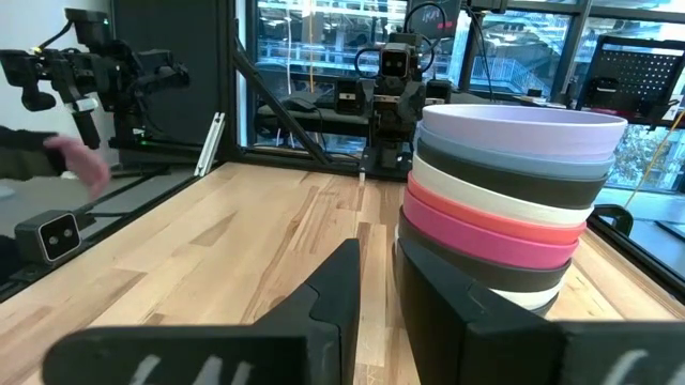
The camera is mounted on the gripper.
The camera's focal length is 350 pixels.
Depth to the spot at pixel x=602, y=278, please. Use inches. 18.0
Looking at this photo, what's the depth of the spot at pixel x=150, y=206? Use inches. 21.1
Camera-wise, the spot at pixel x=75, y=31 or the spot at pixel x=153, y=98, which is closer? spot at pixel x=75, y=31
